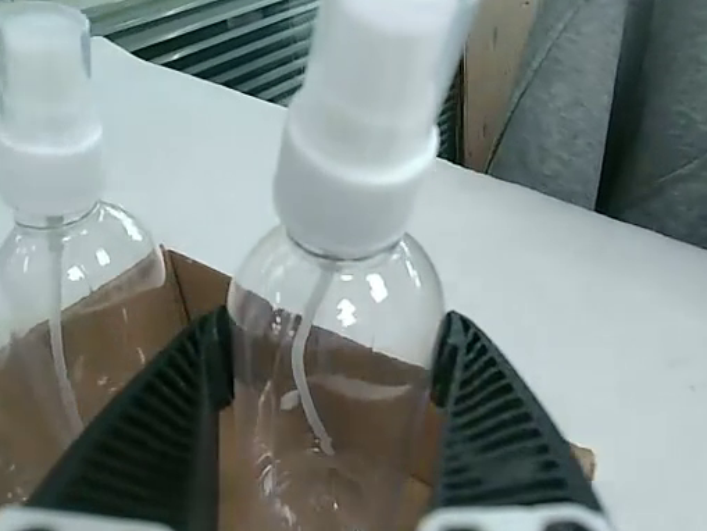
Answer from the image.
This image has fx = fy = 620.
Identify whichever of the point at x=675, y=363 and the point at x=524, y=401 lies farther from the camera. -> point at x=675, y=363
From this vantage point, how far off is the point at x=168, y=387? [centimetres] -> 10.5
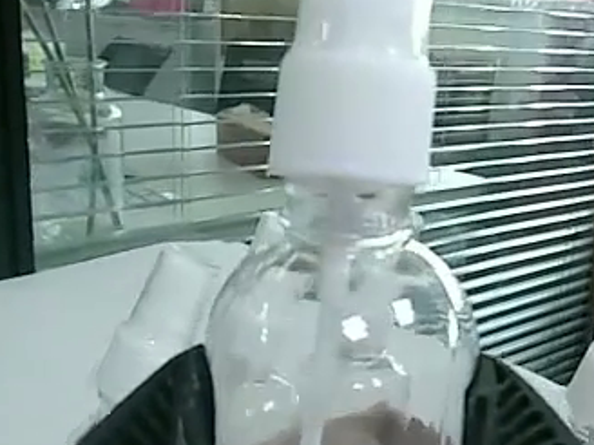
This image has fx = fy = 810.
Identify whichever of the point at x=76, y=274 and the point at x=162, y=232 lies farther from the camera. -> point at x=162, y=232
From this vantage point, how far off is the point at x=17, y=398? [centimetres] -> 43.4
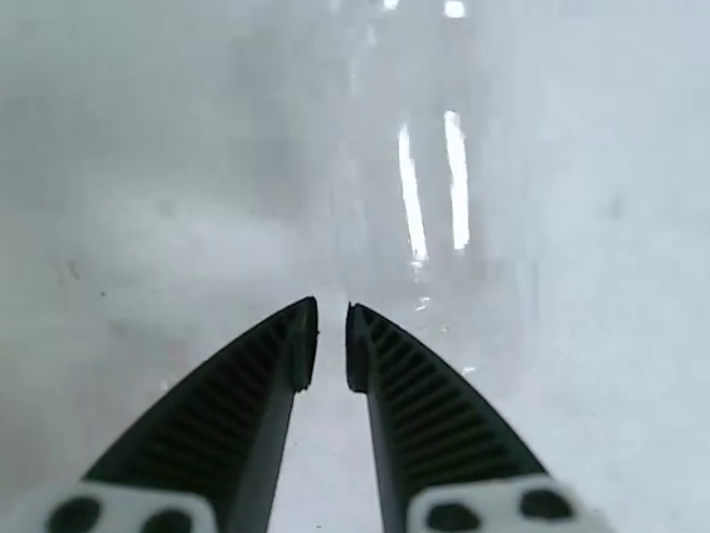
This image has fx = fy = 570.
Identify whichever of the point at x=526, y=20 and the point at x=635, y=510 lies farther from the camera. -> point at x=635, y=510
From this vantage point, how far off is the point at x=552, y=436? [centimetres] -> 18.4
